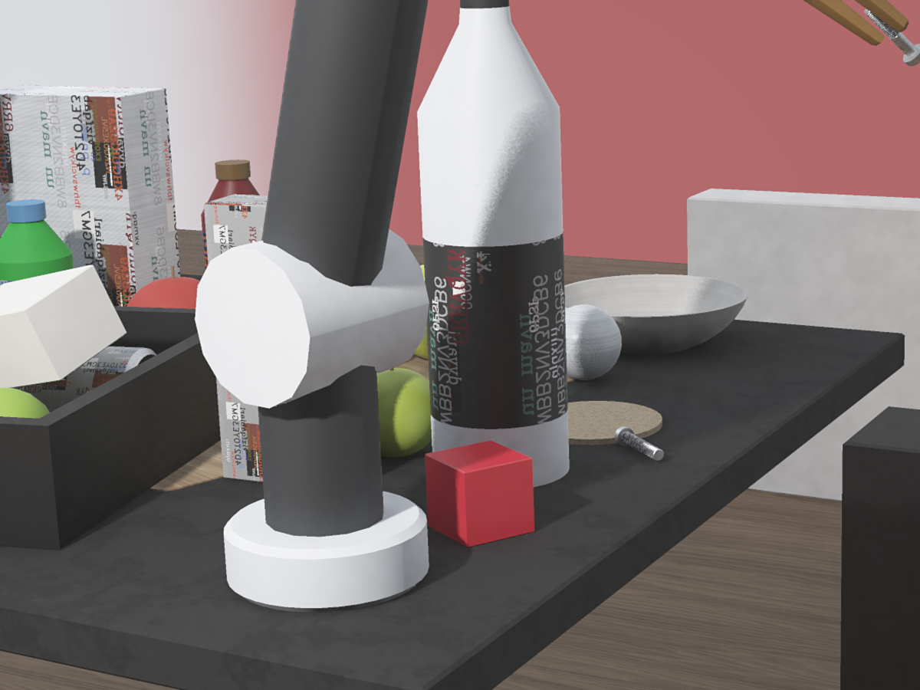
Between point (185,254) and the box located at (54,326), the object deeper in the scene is point (185,254).
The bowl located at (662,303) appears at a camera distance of 1.6 meters.
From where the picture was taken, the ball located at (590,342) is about 1.4 meters away.
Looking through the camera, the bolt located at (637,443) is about 1.2 meters away.
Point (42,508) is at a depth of 1.1 meters.
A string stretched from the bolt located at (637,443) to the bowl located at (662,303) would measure 0.4 meters.
